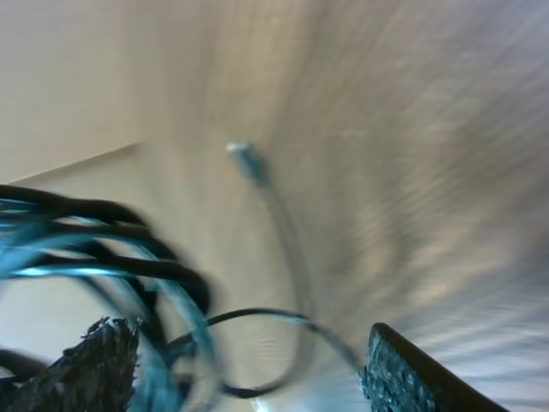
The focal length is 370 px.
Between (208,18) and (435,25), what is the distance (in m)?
0.216

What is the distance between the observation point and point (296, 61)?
193 millimetres

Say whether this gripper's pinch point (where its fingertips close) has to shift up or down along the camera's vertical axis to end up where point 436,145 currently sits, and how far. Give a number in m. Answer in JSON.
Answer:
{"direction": "up", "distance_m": 0.056}

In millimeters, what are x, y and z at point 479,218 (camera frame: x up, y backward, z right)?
(-4, -129, 70)

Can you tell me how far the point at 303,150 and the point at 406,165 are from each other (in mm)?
84

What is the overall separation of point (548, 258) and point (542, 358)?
0.040 metres

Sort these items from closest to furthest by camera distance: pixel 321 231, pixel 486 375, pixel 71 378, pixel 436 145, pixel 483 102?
pixel 71 378
pixel 483 102
pixel 436 145
pixel 486 375
pixel 321 231

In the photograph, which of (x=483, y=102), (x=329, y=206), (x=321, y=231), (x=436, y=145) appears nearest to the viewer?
(x=483, y=102)

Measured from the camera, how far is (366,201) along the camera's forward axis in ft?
0.613

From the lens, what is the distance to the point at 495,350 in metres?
0.146

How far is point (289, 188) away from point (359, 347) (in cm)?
12.3

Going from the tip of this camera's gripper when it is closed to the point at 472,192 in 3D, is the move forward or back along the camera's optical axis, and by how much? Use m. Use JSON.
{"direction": "forward", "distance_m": 0.032}

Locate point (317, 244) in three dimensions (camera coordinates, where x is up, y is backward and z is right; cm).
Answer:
(-2.7, -26.3, 3.0)

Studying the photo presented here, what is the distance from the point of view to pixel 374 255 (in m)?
0.200

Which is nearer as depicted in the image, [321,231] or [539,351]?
[539,351]

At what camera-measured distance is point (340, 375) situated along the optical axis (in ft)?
1.081

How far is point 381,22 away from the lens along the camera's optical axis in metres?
0.133

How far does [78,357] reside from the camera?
6.9 cm

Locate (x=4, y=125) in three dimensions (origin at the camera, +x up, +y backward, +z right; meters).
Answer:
(0.140, -0.616, -0.469)

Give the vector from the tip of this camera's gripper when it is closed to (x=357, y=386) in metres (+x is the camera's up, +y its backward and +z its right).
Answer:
(-0.110, -0.206, 0.071)

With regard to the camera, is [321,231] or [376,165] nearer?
[376,165]

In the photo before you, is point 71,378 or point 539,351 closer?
point 71,378

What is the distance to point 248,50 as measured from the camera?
0.787 feet

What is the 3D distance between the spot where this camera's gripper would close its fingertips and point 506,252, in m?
0.088

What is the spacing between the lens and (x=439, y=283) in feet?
0.528

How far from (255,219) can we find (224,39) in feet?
0.572
